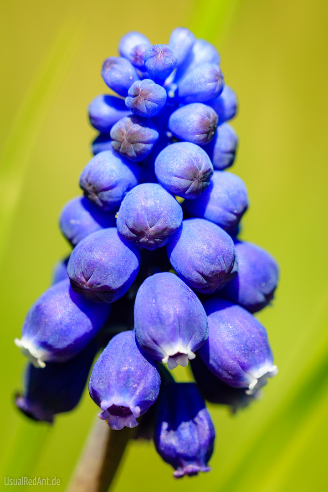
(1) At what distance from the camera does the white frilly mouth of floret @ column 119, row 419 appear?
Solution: ~3.4 centimetres
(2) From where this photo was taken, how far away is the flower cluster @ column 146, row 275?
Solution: ~3.8 centimetres
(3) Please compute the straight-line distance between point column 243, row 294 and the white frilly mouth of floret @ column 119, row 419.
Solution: ~1.0 centimetres
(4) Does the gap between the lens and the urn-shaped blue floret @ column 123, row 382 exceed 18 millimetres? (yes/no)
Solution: yes
